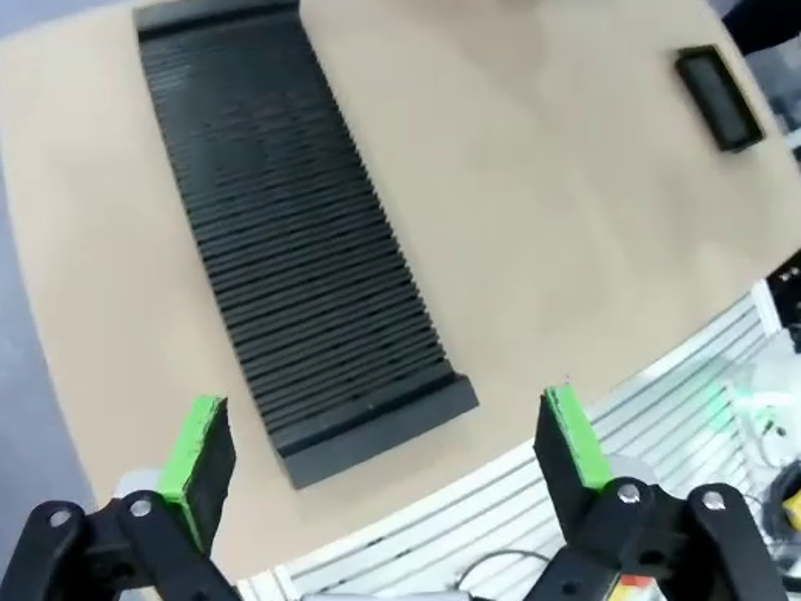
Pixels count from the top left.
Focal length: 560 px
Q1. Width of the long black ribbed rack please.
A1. That'd be about 174 mm.

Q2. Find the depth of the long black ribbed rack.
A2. Close to 479 mm.

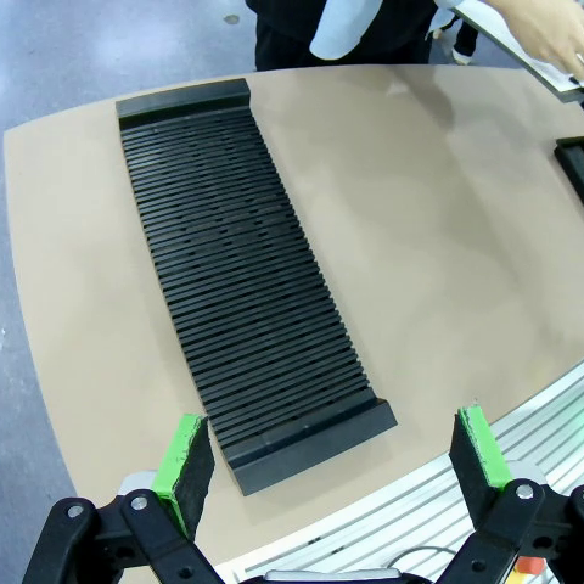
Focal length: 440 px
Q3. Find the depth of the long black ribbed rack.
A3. Close to 450 mm.

